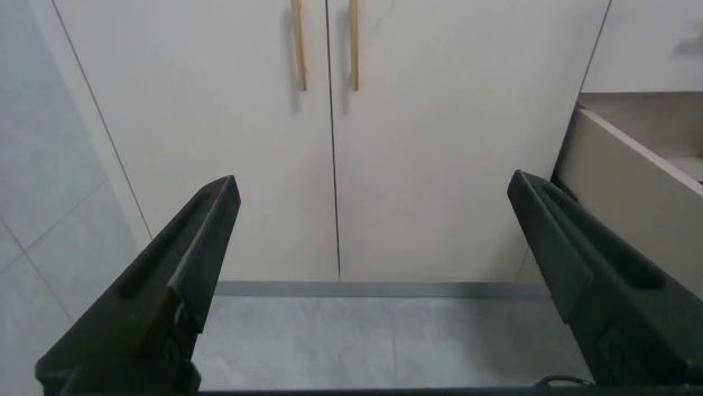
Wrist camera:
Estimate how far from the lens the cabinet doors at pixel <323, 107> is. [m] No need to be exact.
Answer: roughly 0.62 metres
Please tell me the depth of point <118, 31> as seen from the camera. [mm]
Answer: roughly 547 millimetres
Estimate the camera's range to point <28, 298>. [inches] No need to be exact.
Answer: roughly 21 inches
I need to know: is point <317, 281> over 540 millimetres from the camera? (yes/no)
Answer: yes
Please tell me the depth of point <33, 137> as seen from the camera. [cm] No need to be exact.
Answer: roughly 53 centimetres
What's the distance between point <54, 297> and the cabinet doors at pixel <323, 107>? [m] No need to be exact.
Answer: roughly 0.53 metres
